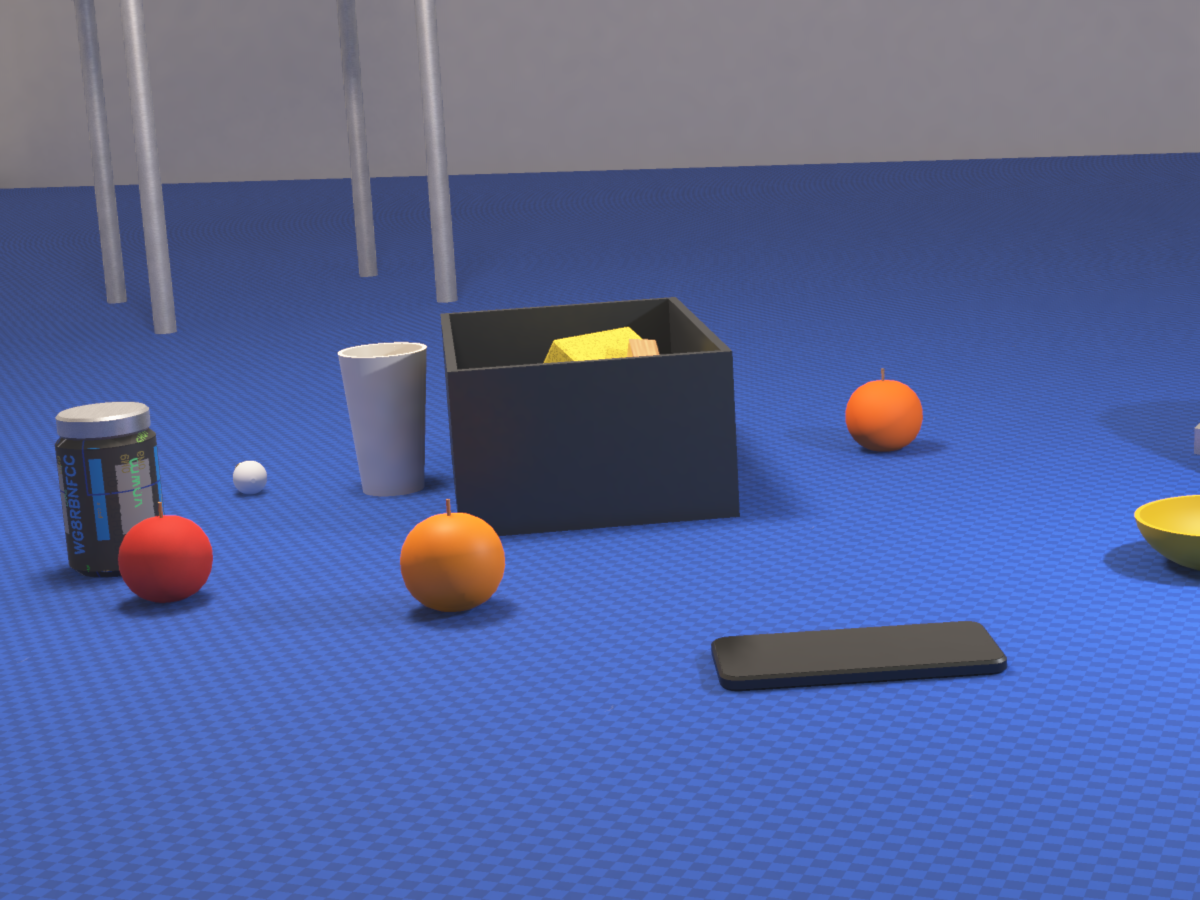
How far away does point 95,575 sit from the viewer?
52.62 inches

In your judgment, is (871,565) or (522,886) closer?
(522,886)

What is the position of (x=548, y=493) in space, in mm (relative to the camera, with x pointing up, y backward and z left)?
(-31, -1382, 36)

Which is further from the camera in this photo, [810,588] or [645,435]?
[645,435]

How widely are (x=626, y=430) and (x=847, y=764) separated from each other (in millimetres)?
492

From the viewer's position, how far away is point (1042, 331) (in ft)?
6.94

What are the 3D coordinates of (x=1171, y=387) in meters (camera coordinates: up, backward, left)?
(0.056, -1.770, -0.516)

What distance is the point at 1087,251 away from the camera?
2.77 metres

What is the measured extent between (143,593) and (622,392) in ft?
1.17

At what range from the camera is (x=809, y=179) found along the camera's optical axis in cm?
429.3

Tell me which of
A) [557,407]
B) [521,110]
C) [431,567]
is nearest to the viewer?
[431,567]

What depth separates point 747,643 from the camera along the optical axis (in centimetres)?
108.7

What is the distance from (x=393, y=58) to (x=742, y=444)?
12.051 feet

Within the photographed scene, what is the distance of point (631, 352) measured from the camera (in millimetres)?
1468

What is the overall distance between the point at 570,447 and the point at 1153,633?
1.474 feet

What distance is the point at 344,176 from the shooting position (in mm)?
5237

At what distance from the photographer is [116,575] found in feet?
4.38
